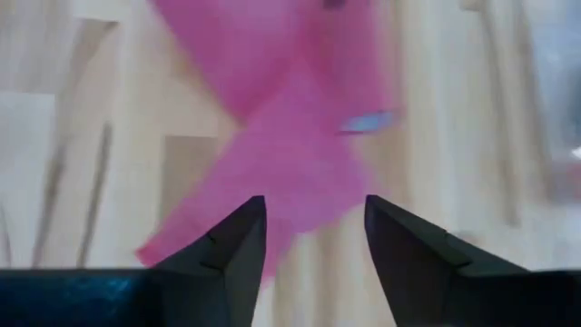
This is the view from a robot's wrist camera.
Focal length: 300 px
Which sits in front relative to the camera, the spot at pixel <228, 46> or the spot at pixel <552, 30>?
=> spot at pixel <228, 46>
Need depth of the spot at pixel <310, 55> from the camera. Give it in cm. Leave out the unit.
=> 28.8
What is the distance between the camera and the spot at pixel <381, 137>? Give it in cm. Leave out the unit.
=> 28.4
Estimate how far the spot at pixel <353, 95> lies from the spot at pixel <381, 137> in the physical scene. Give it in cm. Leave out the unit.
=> 4.9
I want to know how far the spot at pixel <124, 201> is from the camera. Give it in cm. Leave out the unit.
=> 23.9
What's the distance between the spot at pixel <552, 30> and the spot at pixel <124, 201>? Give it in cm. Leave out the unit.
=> 49.3
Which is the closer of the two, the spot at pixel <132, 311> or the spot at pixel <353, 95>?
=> spot at pixel <132, 311>
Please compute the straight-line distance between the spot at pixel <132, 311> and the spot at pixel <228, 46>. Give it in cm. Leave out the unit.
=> 27.4
